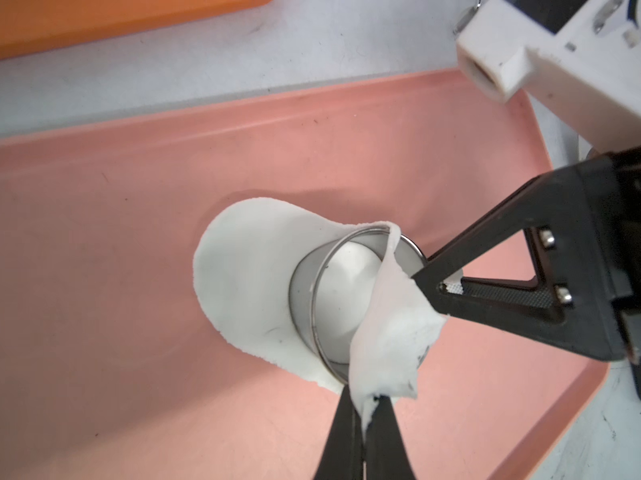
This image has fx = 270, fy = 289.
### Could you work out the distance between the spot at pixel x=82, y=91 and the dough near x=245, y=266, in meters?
about 0.103 meters

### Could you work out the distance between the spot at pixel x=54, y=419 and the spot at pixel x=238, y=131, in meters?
about 0.140 meters

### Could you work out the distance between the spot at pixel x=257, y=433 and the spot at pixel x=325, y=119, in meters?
about 0.166 meters

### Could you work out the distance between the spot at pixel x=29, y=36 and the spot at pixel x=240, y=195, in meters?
about 0.102 meters

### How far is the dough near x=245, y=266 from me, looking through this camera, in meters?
about 0.143 meters

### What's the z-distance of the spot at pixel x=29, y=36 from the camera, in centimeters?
about 12.7 centimeters

